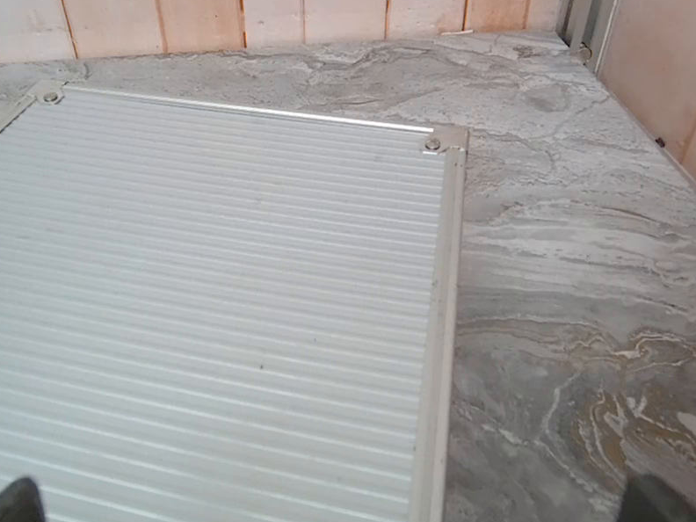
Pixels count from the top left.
does the smaller silver ribbed case at x=122, y=340 sit closer to the lens than pixel x=550, y=141 does
Yes.
Find the distance between the smaller silver ribbed case at x=122, y=340 and pixel x=537, y=435. In centimeters, please.
15.1 centimetres.
From where this photo was taken, how far away is pixel x=417, y=308? In centimeters, please.
23.5 centimetres.
Is pixel x=397, y=192 nearer the camera than pixel x=367, y=378, or is it the reverse?
Pixel x=367, y=378.
